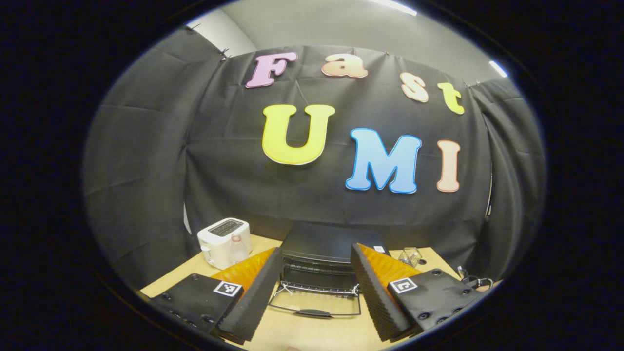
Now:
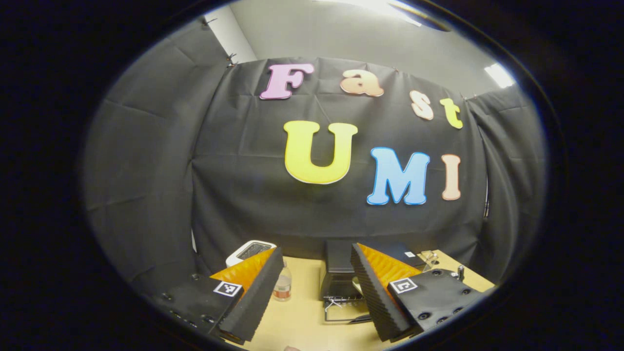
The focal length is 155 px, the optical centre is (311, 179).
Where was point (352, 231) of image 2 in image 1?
[329, 216]
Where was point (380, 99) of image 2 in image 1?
[365, 80]
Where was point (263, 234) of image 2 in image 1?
[244, 214]
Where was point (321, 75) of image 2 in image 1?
[305, 62]
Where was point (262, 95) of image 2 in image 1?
[247, 84]
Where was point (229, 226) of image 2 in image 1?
[217, 206]
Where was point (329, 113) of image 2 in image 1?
[308, 96]
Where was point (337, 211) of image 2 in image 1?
[312, 194]
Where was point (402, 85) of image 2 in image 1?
[392, 67]
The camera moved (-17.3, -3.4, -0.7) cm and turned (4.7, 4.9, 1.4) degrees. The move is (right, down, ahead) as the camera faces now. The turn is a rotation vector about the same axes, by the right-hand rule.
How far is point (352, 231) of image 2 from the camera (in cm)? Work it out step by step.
Match in image 1: (329, 216)
Lens distortion: too large to triangulate
Depth by eye: about 71.1 cm
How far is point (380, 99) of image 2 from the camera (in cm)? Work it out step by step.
Match in image 1: (365, 80)
Lens distortion: too large to triangulate
Depth by eye: about 69.1 cm
